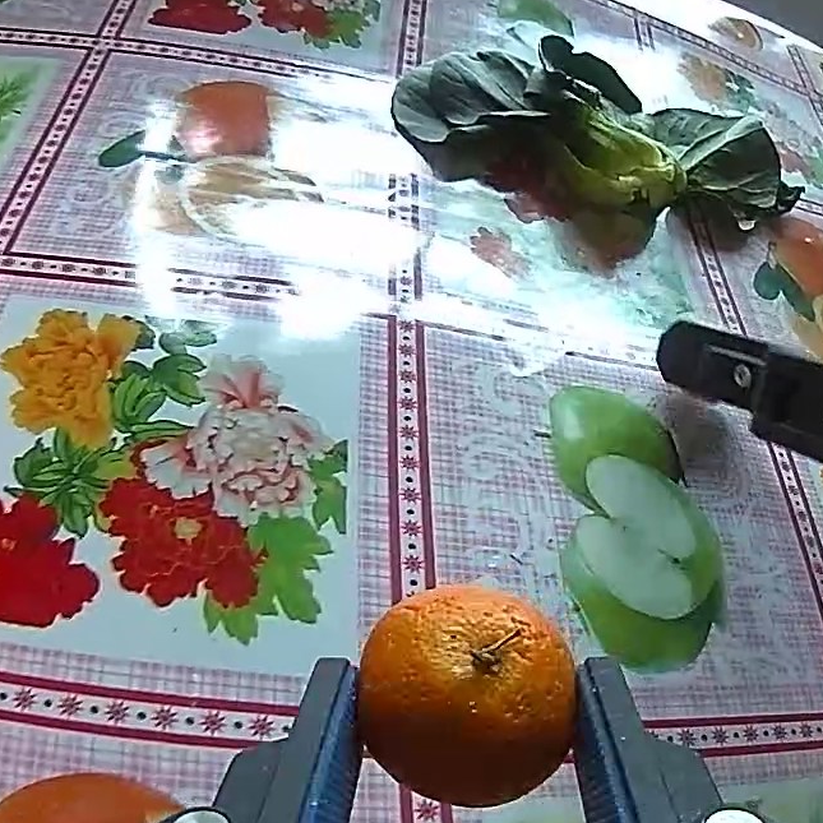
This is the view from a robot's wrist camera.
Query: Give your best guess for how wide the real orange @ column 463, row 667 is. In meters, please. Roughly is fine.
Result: 0.03m
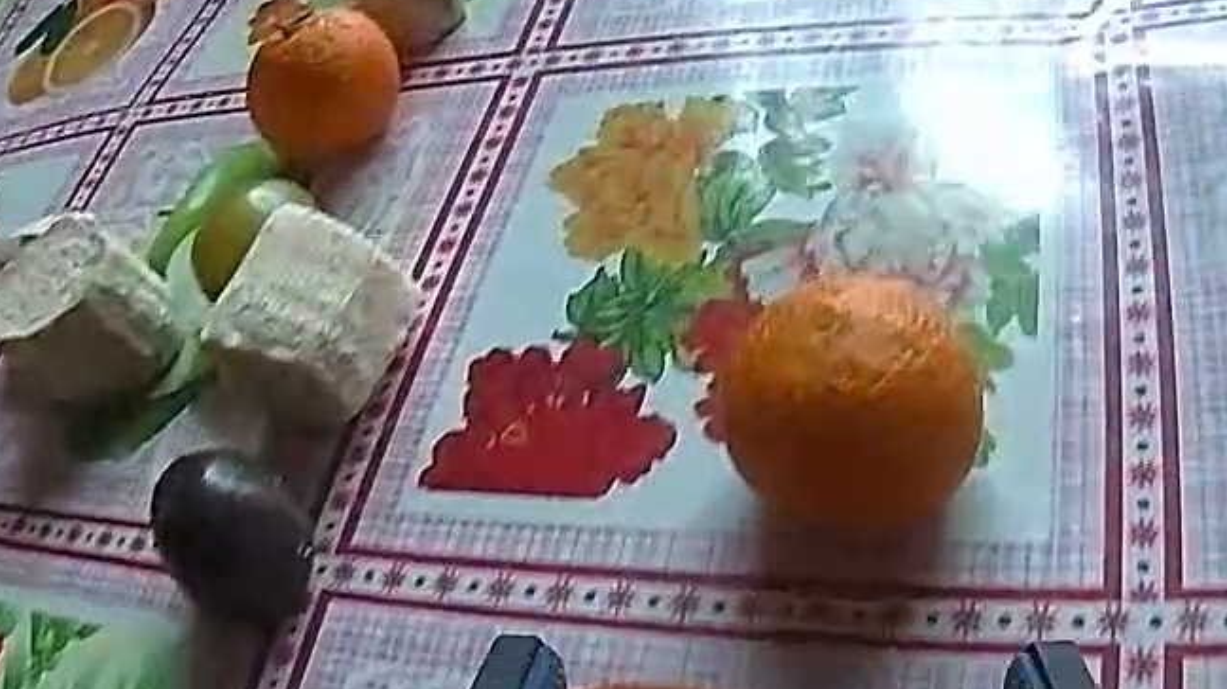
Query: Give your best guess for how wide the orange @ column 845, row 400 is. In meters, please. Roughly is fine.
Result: 0.03m
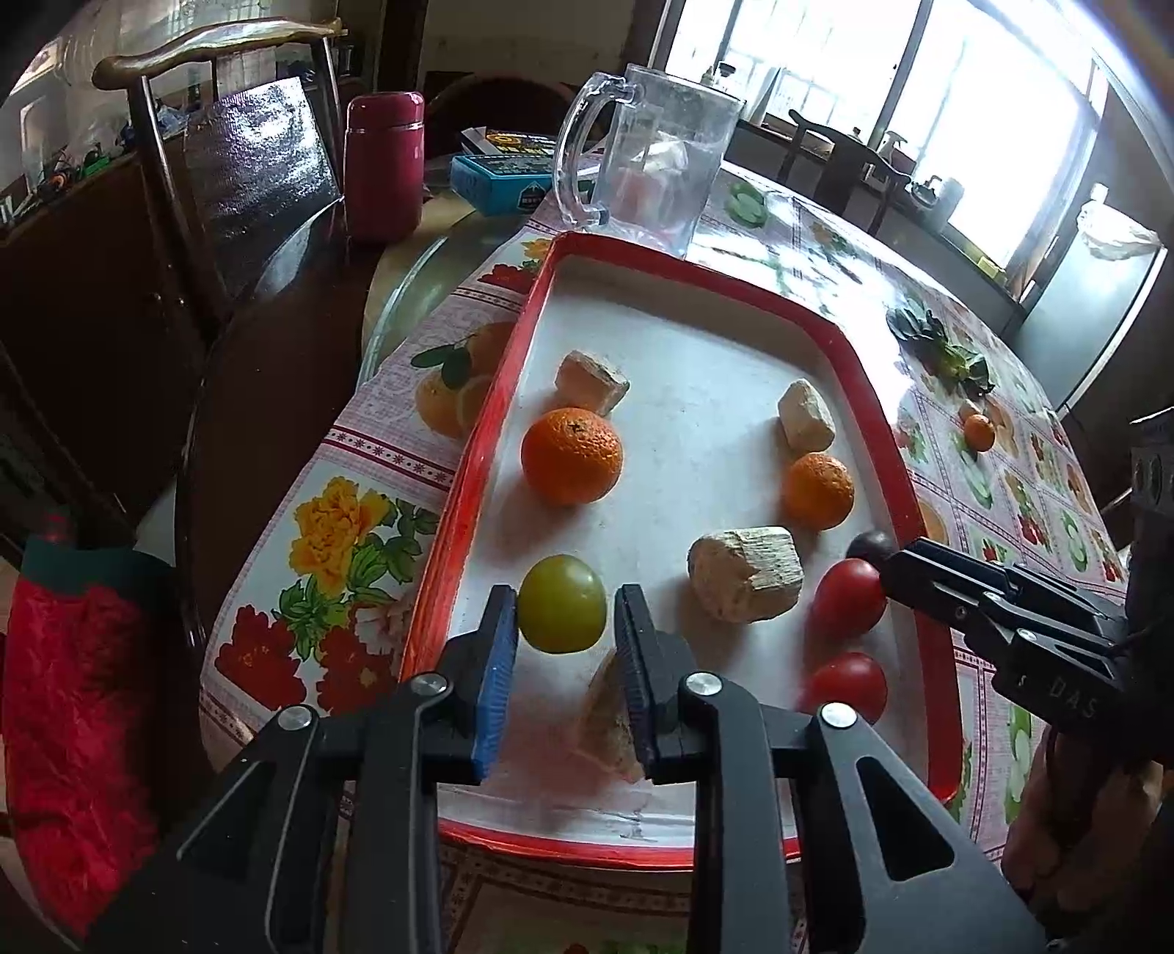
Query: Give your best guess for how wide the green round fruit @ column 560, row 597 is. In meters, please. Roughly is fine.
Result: 0.02m
